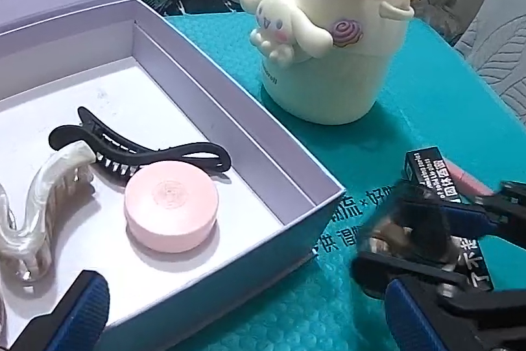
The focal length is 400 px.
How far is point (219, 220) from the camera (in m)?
0.22
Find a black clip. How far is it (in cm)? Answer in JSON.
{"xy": [142, 149], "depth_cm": 22.7}
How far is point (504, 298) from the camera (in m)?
0.12
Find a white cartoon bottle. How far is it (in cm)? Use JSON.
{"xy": [330, 19], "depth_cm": 22.5}
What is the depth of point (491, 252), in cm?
24.2
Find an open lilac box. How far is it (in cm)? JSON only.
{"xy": [298, 227], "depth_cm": 16.9}
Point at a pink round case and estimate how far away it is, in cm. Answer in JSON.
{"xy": [171, 207], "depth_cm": 19.8}
